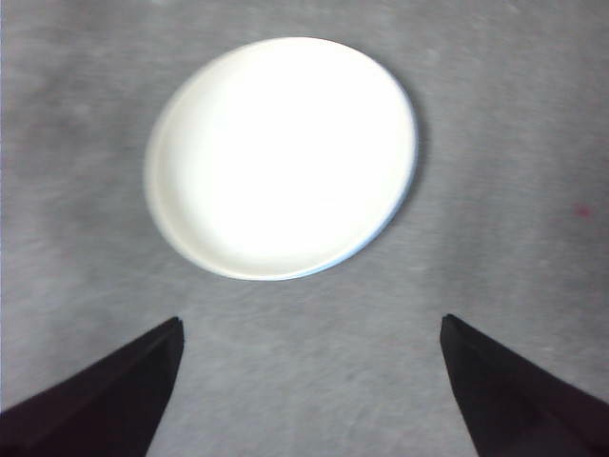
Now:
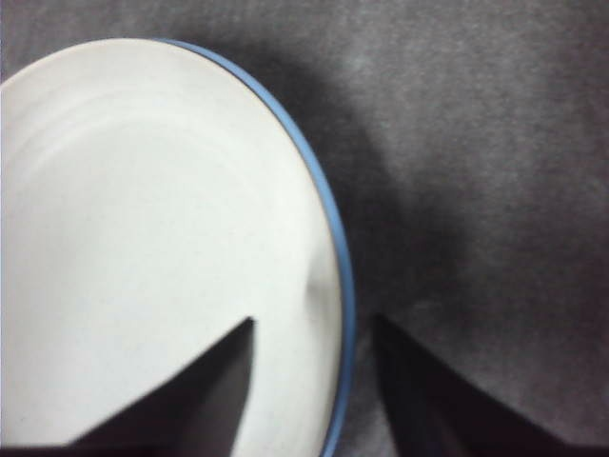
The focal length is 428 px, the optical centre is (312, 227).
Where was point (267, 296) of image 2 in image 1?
[206, 109]
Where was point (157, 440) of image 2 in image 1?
on the gripper
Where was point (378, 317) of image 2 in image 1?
on the gripper
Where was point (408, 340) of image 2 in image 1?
on the gripper
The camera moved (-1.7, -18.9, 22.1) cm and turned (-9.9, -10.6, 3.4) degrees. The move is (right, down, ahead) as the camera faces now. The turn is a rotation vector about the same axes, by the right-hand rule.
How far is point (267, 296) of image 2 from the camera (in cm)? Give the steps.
Match in image 1: (206, 109)
Lens distortion: small
Without the rotation = (206, 109) rotated by (9.9, 10.6, -3.4) degrees = (274, 34)
Parallax in y = 34 − 296 = -262 px
Pixels from centre = 34 − 227 = -193 px
Depth = (focal length × move down − pixels from centre × move ahead) ÷ parallax = (428 × (-18.9) − (-193) × 22.1) ÷ (-262) = (-8089.2 − (-4265.3)) ÷ (-262) = -3823.9 ÷ (-262) = 14.6 cm
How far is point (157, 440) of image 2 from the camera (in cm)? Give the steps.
Match in image 1: it moves with the camera, so can't triangulate
Depth ≈ 6.8 cm
